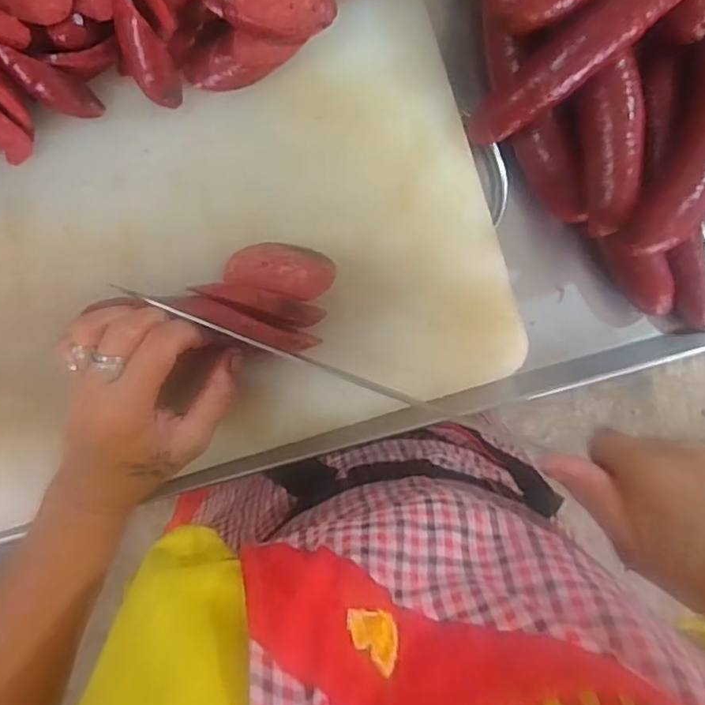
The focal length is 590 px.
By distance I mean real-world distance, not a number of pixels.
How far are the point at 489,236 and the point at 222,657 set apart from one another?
0.941 ft

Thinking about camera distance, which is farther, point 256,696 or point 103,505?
point 103,505

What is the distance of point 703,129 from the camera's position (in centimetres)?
38.4

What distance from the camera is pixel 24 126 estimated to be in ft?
1.14

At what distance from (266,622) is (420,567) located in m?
0.07

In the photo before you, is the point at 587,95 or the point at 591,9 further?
the point at 587,95

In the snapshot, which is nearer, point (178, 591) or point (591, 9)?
point (178, 591)

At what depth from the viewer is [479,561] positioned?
0.930ft

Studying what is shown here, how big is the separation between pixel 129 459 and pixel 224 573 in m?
0.09

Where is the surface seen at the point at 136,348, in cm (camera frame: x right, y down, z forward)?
(-11.4, -0.6, 31.0)

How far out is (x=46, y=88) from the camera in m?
0.34

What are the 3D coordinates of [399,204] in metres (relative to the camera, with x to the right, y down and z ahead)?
(0.031, -0.104, 0.390)

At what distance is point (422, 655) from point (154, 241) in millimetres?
274

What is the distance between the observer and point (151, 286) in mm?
374

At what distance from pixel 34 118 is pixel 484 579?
366mm

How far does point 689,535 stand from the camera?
29.3 cm

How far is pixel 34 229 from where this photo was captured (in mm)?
369

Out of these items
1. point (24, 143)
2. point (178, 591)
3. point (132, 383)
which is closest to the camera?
point (178, 591)

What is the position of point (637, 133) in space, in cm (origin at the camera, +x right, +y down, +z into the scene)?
(18.4, -14.5, 37.1)

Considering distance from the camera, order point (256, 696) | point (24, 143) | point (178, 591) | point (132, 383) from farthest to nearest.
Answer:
1. point (24, 143)
2. point (132, 383)
3. point (178, 591)
4. point (256, 696)

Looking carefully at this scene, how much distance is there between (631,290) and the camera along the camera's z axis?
434 mm

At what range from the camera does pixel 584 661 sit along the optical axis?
0.699ft

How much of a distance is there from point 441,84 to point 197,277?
0.21m
